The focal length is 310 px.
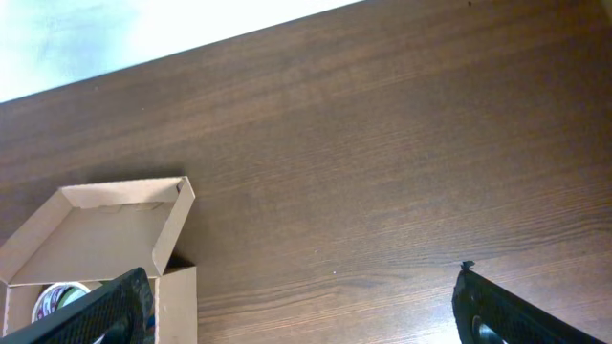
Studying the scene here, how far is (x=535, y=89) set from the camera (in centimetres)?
44.5

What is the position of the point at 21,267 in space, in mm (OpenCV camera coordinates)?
(-356, 122, 389)

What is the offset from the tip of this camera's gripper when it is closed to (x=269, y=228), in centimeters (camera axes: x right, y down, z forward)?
(-4.9, 4.9, 35.3)

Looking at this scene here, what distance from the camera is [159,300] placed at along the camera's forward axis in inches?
13.80

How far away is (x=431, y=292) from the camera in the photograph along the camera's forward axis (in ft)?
1.355

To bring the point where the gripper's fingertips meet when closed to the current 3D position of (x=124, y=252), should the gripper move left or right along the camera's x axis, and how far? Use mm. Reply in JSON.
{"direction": "left", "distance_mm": 217}

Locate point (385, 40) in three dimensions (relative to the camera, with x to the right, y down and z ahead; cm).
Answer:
(12.8, -20.2, 47.9)

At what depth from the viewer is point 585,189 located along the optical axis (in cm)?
41.6

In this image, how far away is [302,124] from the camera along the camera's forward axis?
1.539 feet

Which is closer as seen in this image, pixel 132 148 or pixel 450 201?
pixel 450 201

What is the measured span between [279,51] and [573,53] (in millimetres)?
434

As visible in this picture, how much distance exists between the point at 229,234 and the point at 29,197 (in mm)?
338

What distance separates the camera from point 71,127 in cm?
50.7

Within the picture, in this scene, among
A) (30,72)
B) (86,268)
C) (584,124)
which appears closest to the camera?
(86,268)

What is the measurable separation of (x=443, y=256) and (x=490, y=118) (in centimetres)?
21.0

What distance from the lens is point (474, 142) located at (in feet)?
1.446

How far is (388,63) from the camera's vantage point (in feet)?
1.551

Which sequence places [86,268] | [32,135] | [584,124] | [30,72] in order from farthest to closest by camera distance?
[32,135], [30,72], [584,124], [86,268]

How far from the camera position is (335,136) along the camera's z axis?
46.2 cm

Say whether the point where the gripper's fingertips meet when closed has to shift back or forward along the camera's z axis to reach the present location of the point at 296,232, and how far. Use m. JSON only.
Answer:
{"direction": "forward", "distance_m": 0.349}

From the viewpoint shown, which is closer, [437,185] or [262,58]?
[437,185]

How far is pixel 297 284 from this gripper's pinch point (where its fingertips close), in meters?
0.359

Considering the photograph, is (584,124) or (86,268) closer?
(86,268)

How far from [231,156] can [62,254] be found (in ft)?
0.822

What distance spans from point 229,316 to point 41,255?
258 mm

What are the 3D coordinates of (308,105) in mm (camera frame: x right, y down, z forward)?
(8, -99, 473)

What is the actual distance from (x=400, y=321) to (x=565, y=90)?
403 millimetres
